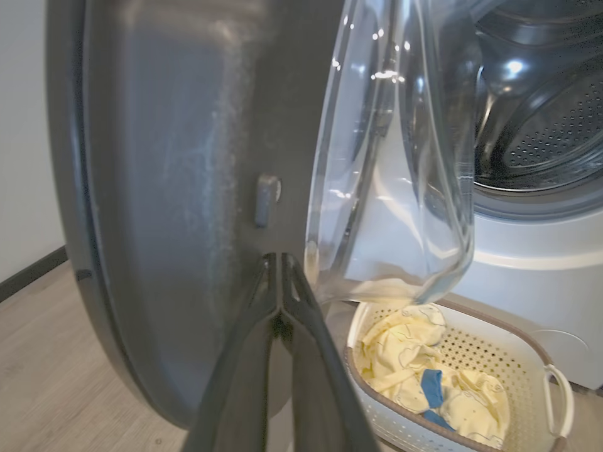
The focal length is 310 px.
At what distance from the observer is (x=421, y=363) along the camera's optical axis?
546mm

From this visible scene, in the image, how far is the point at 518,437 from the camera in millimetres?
440

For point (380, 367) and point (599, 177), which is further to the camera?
point (380, 367)

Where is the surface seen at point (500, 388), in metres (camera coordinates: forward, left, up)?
(0.534, -0.337, -0.276)

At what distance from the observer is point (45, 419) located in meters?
0.504

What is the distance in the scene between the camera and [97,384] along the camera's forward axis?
56.3 centimetres

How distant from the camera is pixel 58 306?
708mm

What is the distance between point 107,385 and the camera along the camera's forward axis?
56.4cm

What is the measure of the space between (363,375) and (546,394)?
0.257m

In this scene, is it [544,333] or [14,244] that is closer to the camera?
[544,333]

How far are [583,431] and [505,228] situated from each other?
388mm

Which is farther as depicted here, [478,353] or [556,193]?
[478,353]

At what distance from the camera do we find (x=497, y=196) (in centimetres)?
49.0

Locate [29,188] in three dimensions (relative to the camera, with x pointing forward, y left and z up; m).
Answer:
(0.670, 0.643, 0.088)

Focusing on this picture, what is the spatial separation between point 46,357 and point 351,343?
62.8 centimetres

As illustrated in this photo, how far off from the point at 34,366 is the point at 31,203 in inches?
14.67

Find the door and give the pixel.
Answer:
(163, 157)

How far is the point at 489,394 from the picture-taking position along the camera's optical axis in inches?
20.50
